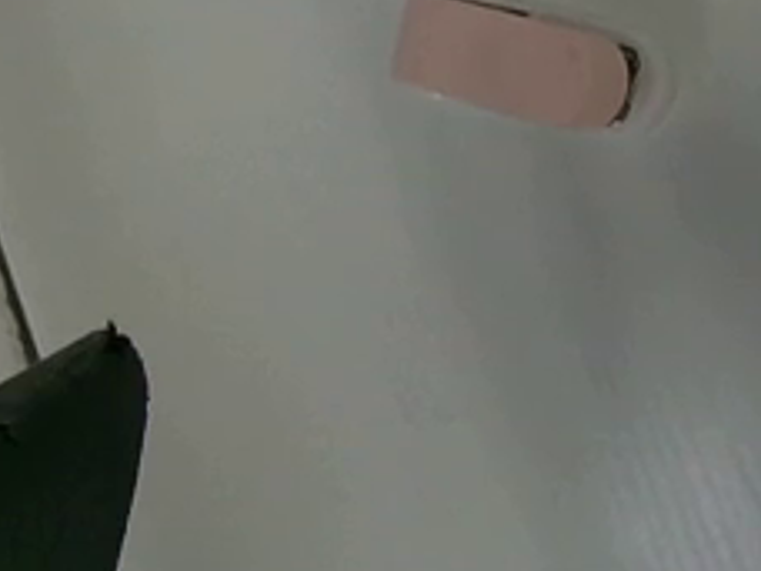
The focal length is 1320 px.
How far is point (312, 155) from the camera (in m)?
0.356
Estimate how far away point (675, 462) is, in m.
0.313
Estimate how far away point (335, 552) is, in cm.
35.5
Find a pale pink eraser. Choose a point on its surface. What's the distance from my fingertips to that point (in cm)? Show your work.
Where the fingertips would meet: pixel (530, 361), depth ≈ 14.9 cm
Pale pink eraser: pixel (475, 51), depth ≈ 29.9 cm
Forward = object depth - fingertip depth = 29.9 - 14.9 = 15.0 cm
Right of the fingertips ≈ -1.5 cm
Down from the fingertips ≈ -4.8 cm
Straight-line distance = sqrt(forward^2 + right^2 + down^2) = sqrt(15.0^2 + (-1.5)^2 + (-4.8)^2) = 15.8 cm
